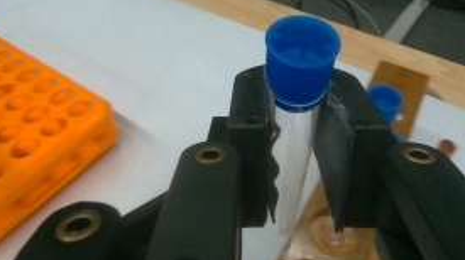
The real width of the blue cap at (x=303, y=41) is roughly 1.3 cm.
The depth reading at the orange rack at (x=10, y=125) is 26.4 cm.
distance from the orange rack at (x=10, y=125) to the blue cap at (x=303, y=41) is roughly 27.0 cm
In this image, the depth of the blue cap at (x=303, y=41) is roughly 7.4 cm.
